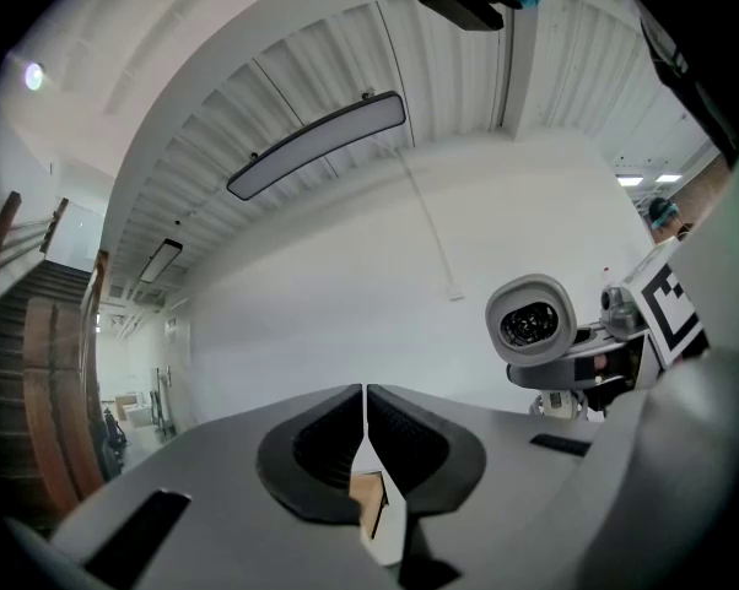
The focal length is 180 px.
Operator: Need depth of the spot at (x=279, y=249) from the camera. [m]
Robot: Maybe 1.512 m.
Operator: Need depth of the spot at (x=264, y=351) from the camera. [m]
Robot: Maybe 1.372 m.
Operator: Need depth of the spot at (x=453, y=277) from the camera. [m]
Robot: Maybe 1.044 m.
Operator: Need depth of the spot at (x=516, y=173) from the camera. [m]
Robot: Maybe 1.013 m.
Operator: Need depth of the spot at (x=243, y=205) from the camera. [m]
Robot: Maybe 1.485 m.
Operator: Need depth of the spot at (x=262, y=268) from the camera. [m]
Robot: Maybe 1.540 m.
